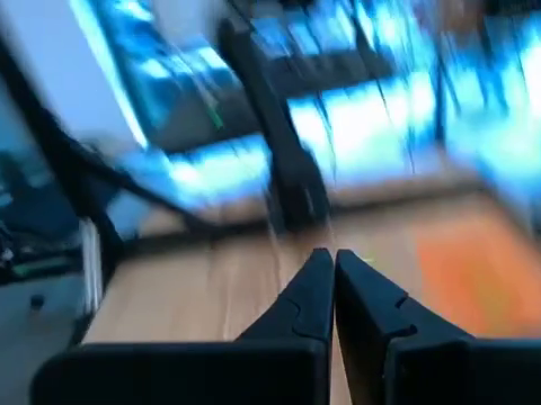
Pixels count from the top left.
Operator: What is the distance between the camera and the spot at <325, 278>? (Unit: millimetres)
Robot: That's 83 millimetres.
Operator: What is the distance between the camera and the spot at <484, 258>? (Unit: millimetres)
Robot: That's 543 millimetres.
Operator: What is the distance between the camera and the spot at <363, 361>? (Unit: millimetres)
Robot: That's 71 millimetres.
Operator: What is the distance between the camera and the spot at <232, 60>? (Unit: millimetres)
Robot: That's 641 millimetres.
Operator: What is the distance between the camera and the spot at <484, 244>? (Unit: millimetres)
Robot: That's 568 millimetres.
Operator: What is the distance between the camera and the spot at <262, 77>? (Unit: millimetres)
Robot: That's 643 millimetres.
